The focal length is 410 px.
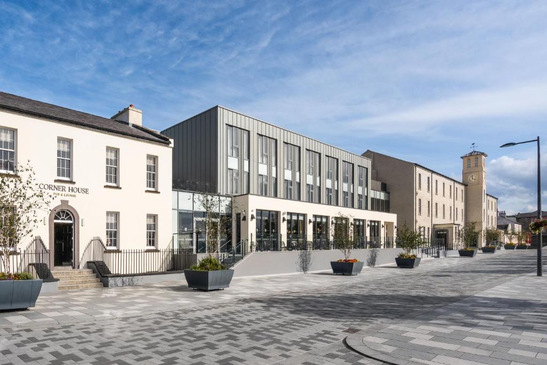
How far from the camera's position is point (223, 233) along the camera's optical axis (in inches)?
779

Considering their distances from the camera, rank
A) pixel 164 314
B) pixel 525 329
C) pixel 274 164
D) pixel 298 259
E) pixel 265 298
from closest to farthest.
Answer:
pixel 525 329
pixel 164 314
pixel 265 298
pixel 298 259
pixel 274 164

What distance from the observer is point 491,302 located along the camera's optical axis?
43.1 ft

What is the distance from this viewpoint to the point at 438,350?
24.4ft

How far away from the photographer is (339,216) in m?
30.5

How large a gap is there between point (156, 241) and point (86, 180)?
195 inches

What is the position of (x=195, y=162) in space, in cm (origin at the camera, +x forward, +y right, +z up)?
(2989, -571, 148)

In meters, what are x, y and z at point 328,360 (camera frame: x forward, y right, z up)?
(7.14, 0.96, -3.11)

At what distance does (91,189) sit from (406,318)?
15.3 m

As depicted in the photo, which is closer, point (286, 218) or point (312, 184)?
point (286, 218)

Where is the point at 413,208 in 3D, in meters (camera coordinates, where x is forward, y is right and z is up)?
(50.53, 17.29, -3.23)

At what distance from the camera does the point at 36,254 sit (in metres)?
16.7

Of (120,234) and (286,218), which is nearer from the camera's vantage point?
(120,234)

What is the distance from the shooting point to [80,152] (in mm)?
19109

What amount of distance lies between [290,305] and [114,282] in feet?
28.4

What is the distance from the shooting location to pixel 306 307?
12.6m

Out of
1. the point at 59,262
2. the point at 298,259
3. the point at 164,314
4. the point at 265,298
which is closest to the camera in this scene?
the point at 164,314

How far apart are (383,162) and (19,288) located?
48.2 meters

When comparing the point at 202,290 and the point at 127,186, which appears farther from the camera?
the point at 127,186

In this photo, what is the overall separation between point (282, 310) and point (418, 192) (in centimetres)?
4426

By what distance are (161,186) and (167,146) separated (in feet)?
7.41

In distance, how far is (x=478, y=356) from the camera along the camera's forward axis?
23.0ft

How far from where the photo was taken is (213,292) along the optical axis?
52.5ft
